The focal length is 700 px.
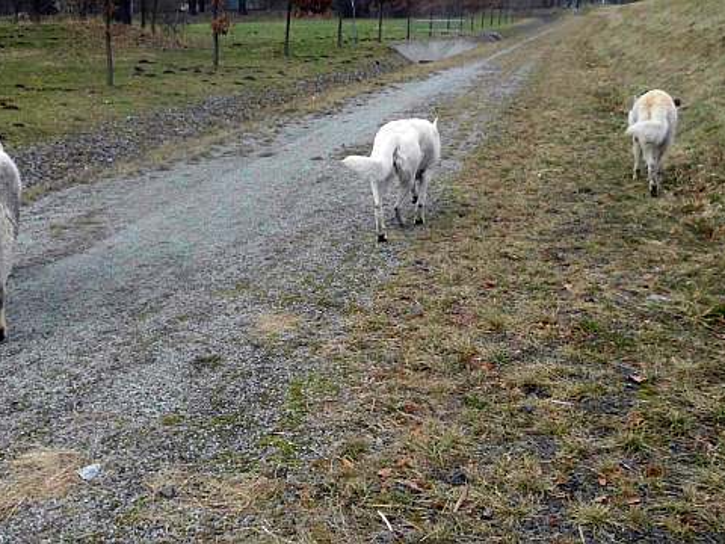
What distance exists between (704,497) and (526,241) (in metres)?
5.20

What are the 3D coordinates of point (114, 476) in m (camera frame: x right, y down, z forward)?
(-1.61, 1.33, 4.45)

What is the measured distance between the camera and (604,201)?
1124 centimetres

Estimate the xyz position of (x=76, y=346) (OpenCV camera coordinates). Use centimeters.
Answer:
(-262, 69, 627)

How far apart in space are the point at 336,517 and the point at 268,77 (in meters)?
28.5

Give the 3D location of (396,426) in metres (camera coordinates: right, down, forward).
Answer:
(0.24, 1.12, 5.13)

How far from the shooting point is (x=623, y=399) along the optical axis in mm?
5543

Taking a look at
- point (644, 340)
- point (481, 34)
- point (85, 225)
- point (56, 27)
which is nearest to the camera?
point (644, 340)

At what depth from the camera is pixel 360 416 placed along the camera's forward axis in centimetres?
526

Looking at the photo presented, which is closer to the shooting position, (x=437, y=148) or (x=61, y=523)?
(x=61, y=523)

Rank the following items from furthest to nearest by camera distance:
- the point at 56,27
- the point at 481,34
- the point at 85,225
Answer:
the point at 481,34 → the point at 56,27 → the point at 85,225

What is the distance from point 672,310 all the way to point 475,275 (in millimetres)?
2027

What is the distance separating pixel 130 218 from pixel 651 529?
28.2ft

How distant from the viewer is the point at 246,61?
37.0 m

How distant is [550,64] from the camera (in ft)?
118

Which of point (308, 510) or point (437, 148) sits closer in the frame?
point (308, 510)

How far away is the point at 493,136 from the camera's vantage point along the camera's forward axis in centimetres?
1712

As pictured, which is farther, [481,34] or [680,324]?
[481,34]

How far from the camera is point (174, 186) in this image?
1277 cm

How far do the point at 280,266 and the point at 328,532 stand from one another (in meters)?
4.87

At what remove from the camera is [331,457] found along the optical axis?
4771 millimetres

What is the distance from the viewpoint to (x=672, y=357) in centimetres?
618

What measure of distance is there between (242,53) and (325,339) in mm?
37445
